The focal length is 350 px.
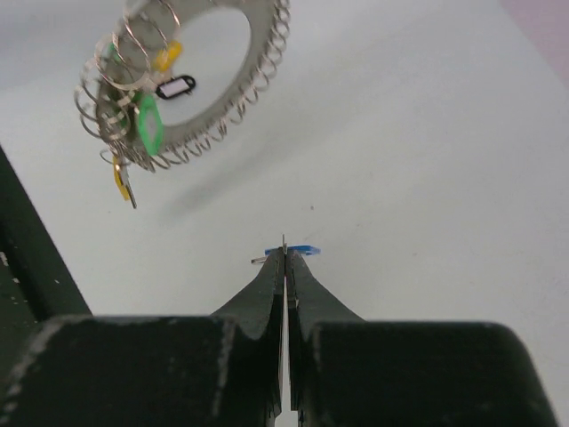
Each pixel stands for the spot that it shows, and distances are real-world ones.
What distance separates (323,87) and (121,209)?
0.921 feet

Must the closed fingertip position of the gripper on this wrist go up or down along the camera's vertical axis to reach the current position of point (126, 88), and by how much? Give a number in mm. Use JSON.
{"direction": "up", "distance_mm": 79}

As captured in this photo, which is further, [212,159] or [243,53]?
[243,53]

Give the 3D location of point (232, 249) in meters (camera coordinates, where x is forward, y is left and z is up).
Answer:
(0.368, 0.059, -0.036)

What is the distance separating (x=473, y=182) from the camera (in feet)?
1.436

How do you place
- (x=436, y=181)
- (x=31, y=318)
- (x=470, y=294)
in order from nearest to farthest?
(x=31, y=318) < (x=470, y=294) < (x=436, y=181)

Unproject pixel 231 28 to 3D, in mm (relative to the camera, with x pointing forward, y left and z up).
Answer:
(441, 73, 240)

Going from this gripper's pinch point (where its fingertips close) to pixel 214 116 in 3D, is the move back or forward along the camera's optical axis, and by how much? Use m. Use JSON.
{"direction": "forward", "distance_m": 0.090}

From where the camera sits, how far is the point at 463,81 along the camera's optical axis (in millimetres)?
480

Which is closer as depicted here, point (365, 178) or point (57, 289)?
point (57, 289)

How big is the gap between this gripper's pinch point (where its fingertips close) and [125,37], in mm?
122

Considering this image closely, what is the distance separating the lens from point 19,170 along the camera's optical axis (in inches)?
13.95

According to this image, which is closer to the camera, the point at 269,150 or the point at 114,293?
the point at 114,293

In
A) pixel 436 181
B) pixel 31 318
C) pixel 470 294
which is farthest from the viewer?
pixel 436 181

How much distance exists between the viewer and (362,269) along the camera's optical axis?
384 millimetres

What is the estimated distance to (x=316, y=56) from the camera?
45.3cm

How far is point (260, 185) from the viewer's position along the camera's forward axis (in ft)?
1.288

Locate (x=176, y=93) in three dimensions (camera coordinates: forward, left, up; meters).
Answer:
(0.397, 0.129, 0.140)

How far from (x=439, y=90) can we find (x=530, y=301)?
290 millimetres

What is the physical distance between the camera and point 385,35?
48.1 cm

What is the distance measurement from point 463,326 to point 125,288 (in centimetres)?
36.1

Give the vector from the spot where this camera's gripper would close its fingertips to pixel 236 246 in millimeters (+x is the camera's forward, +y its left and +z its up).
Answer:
(220, 54, -16)

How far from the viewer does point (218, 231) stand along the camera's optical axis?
371mm

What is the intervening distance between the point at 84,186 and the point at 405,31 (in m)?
0.463

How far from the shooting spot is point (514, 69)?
497mm

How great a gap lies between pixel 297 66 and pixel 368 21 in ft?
0.441

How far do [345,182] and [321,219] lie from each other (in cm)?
5.5
